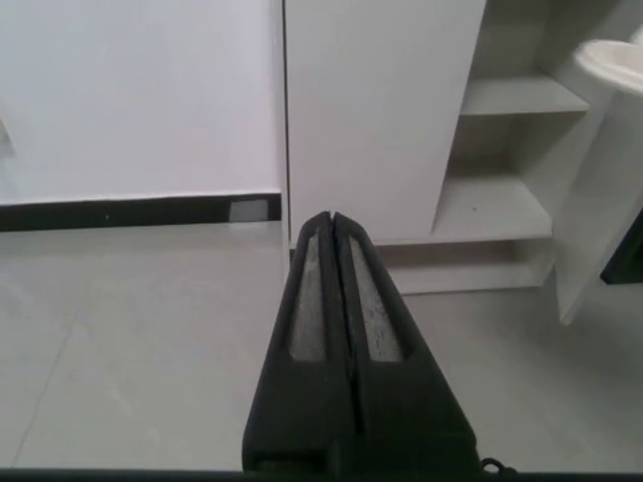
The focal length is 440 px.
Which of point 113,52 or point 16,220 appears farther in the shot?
point 16,220

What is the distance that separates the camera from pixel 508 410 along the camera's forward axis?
0.737 meters

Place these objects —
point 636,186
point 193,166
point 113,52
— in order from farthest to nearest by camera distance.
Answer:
1. point 193,166
2. point 113,52
3. point 636,186

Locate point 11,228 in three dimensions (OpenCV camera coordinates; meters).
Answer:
(-0.722, -0.030, 0.966)

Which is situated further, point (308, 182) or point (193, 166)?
point (193, 166)

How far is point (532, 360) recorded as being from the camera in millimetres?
814

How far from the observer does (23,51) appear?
76.8 cm

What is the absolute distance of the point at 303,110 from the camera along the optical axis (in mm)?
620

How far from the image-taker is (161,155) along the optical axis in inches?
36.46

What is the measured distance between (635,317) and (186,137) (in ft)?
3.219

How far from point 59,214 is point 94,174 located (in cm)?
13.7

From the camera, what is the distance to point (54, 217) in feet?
3.166

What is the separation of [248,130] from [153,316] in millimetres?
427

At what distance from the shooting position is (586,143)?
0.732 metres

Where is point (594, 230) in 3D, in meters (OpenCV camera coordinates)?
(0.441, -0.016, 0.734)

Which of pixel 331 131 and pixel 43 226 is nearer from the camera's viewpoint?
pixel 331 131

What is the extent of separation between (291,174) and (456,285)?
0.456m

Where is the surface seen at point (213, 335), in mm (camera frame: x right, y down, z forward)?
(-206, 178, 812)

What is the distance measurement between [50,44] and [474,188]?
2.831 feet

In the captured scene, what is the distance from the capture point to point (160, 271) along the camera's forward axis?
0.919m

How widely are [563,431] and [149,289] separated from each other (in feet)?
2.589

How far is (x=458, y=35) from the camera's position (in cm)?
58.8

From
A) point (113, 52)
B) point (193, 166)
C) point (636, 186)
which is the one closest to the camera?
point (636, 186)
